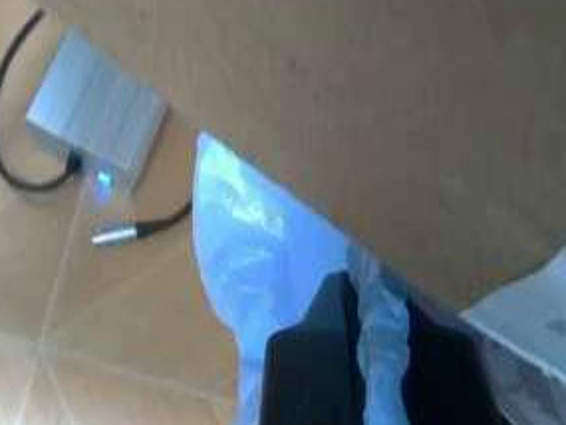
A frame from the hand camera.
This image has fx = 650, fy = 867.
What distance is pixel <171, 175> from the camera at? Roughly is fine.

82 cm

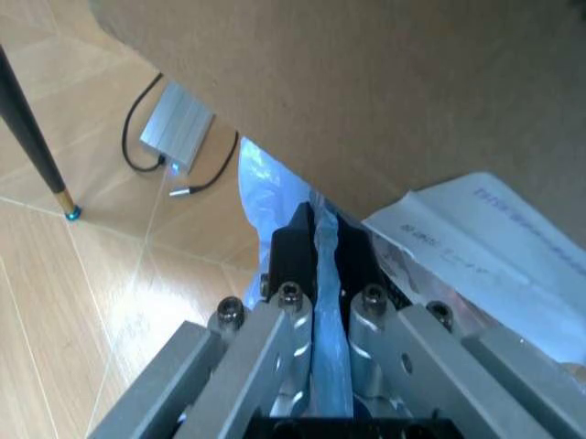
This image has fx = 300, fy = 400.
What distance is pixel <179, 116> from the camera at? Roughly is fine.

81 cm

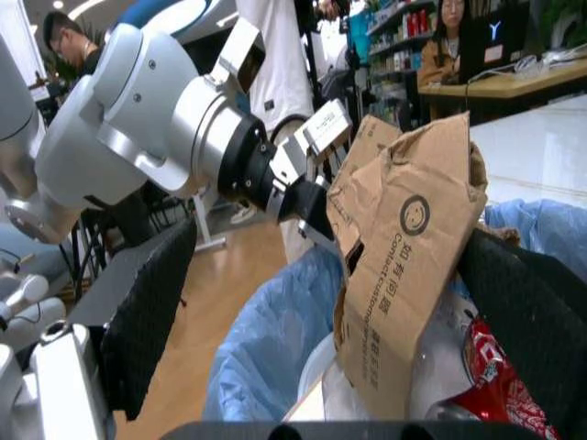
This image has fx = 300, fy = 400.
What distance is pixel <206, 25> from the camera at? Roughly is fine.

518 cm

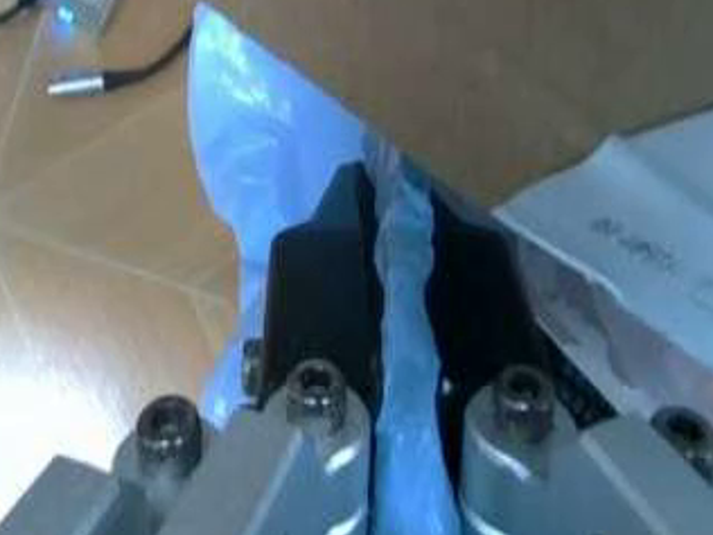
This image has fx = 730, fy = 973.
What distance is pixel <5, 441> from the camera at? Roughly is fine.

61 cm

